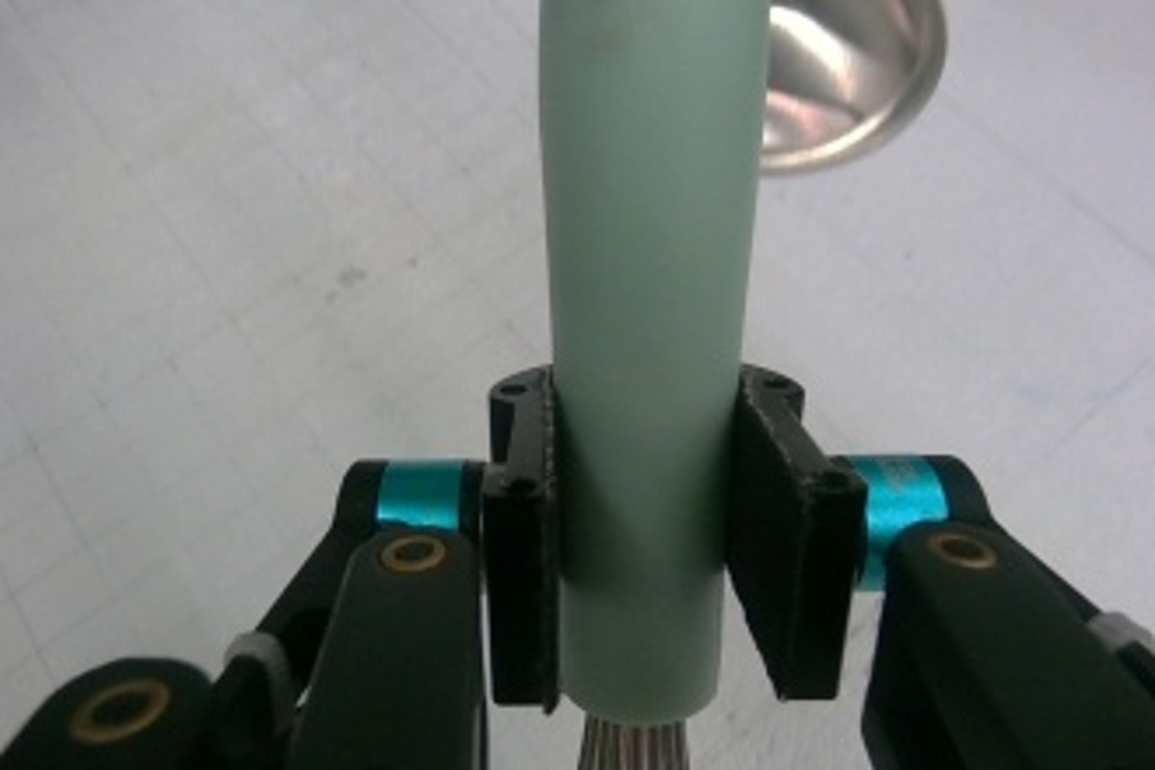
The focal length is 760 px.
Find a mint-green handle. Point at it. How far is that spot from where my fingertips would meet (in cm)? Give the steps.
Where the fingertips would meet: pixel (619, 446), depth: about 11.2 cm
Mint-green handle: pixel (649, 43), depth: about 7.2 cm
Forward = object depth - fingertip depth = 7.2 - 11.2 = -4.0 cm
Right of the fingertips: about 0.0 cm
Down from the fingertips: about -4.0 cm
Distance = sqrt(forward^2 + right^2 + down^2) = sqrt((-4.0)^2 + 0.0^2 + (-4.0)^2) = 5.7 cm
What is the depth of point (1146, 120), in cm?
27.0
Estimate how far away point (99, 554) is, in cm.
22.2
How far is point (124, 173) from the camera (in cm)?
27.5
